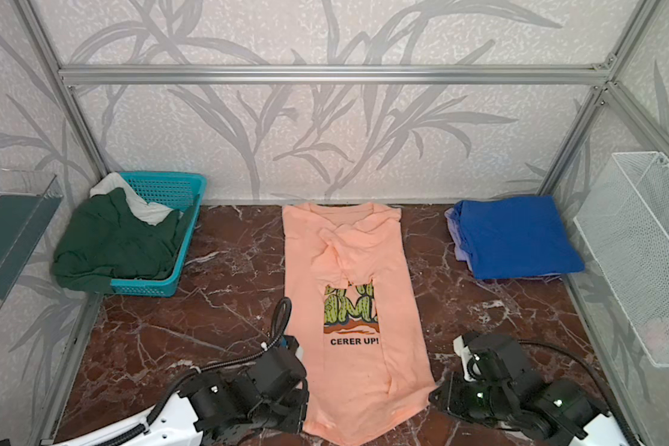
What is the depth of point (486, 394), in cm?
65.7
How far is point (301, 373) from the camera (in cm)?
61.8
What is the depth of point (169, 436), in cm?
50.6
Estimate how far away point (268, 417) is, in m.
0.646
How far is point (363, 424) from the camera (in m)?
0.833
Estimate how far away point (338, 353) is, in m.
0.950
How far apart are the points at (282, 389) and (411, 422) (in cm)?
37.0
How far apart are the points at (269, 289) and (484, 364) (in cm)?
55.9
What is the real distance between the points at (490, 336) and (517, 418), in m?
0.119
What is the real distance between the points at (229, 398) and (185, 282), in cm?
56.3
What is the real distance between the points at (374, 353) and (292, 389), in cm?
29.9
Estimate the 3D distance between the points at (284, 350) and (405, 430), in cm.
37.0
